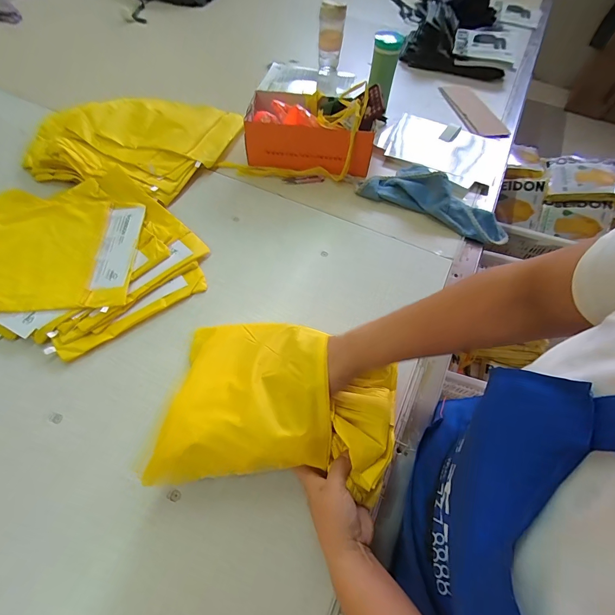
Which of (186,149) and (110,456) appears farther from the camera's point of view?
(186,149)

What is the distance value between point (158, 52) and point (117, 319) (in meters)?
1.388

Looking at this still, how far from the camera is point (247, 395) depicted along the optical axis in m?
0.417

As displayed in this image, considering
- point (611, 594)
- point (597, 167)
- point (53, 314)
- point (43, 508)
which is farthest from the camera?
point (597, 167)

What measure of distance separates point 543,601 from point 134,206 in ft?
2.657

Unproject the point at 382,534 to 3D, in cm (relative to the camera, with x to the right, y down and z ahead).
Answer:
(9.6, 29.1, 41.7)

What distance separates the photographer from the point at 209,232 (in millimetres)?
691

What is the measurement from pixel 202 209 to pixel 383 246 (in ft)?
1.346

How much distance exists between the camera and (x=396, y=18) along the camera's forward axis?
1.665 m

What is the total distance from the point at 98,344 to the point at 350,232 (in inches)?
21.09

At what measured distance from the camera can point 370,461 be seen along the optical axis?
0.374 metres

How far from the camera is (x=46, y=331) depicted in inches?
21.36

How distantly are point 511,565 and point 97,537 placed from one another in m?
0.469

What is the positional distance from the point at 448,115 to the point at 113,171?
38.68 inches

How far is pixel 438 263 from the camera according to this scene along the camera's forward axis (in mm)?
697

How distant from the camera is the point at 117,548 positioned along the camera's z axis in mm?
407

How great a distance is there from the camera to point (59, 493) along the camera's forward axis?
1.419ft

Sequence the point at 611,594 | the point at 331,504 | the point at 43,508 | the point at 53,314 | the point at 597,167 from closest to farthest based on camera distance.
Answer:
the point at 611,594 < the point at 331,504 < the point at 43,508 < the point at 53,314 < the point at 597,167

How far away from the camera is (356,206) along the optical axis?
30.51 inches

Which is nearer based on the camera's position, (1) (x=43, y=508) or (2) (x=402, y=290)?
(1) (x=43, y=508)

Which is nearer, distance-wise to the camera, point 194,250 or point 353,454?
point 353,454

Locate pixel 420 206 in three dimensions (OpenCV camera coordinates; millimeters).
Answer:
(268, -240, 769)

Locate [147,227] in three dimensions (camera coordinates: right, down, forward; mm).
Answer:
(-333, -166, 674)
